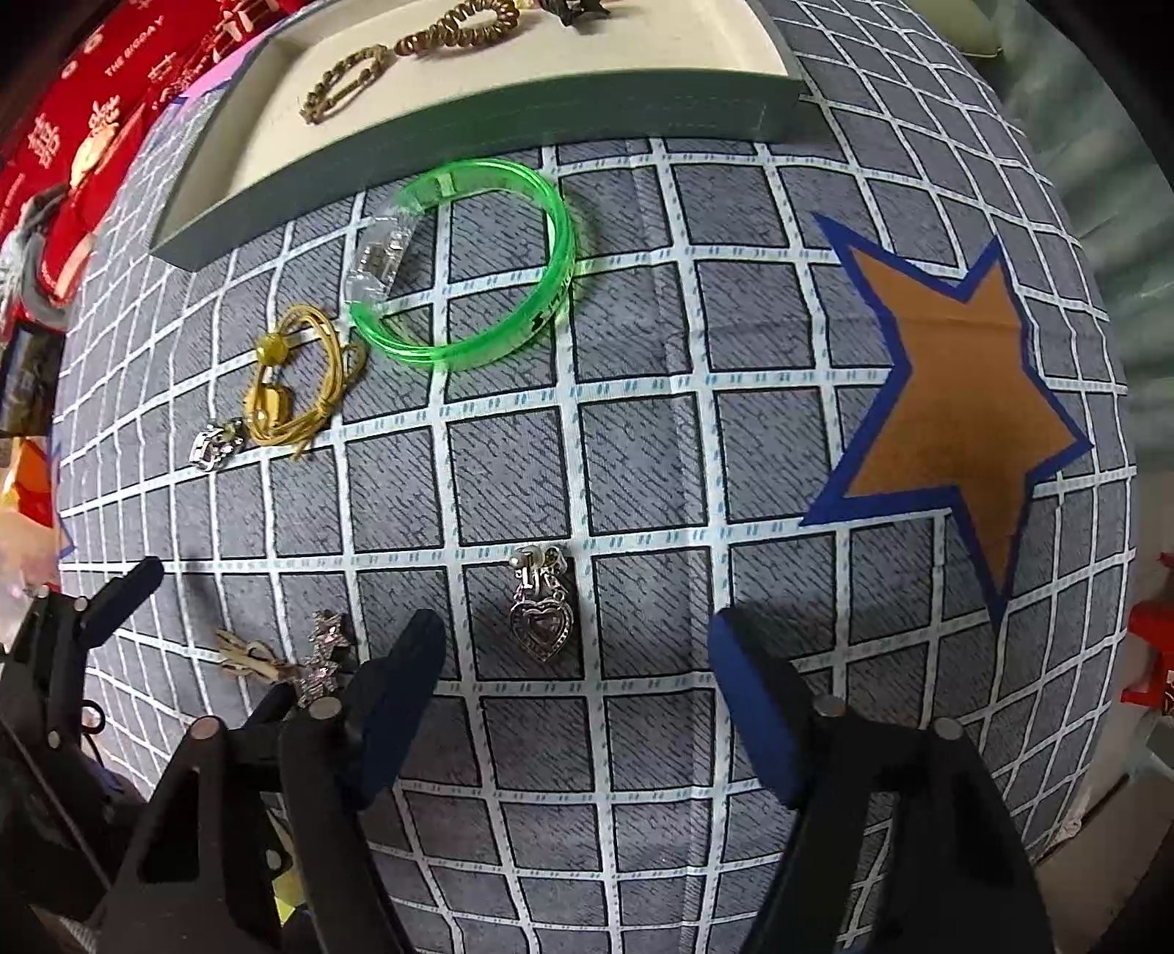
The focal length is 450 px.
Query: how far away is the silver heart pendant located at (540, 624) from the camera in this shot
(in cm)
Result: 12.8 centimeters.
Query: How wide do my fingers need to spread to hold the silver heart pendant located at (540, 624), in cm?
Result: 1.9 centimeters.
